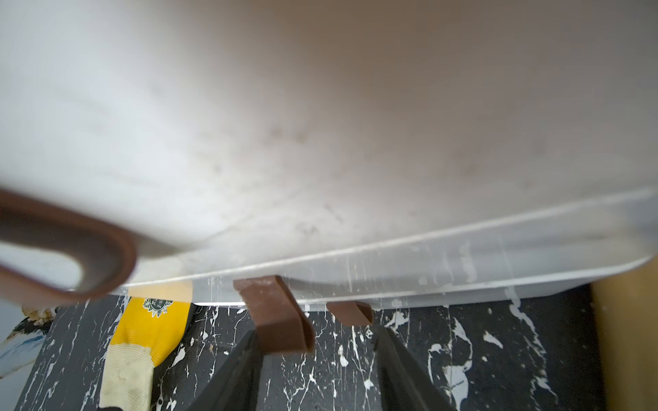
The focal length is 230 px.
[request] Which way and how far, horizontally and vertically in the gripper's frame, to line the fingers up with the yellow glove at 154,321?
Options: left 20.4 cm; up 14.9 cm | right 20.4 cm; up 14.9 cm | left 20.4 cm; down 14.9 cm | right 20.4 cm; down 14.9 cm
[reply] left 20.4 cm; down 14.9 cm
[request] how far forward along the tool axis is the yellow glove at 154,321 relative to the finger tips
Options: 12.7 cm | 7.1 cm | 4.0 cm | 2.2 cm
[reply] 12.7 cm
